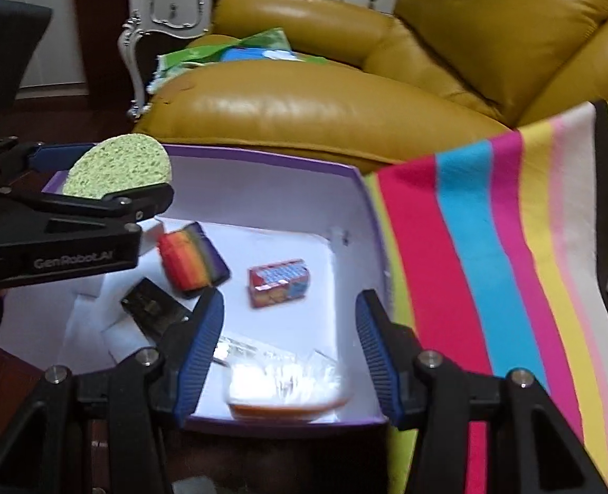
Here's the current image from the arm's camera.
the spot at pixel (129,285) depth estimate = 30 centimeters
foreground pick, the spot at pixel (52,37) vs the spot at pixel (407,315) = the spot at pixel (407,315)
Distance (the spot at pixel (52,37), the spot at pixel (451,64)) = 187 centimeters
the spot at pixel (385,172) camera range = 33 centimeters
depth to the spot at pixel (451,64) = 58 centimeters
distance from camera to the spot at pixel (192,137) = 30 centimeters
